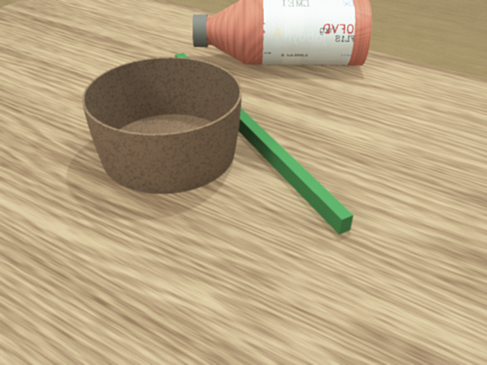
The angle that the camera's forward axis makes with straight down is 51 deg.
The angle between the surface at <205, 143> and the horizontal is 86 deg.
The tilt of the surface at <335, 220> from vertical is 0 deg.
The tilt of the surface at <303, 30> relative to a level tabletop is 64 deg.
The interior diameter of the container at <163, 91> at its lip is 105 millimeters.
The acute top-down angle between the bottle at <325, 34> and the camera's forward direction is 89 deg.
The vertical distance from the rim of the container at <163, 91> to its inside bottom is 48 millimeters.
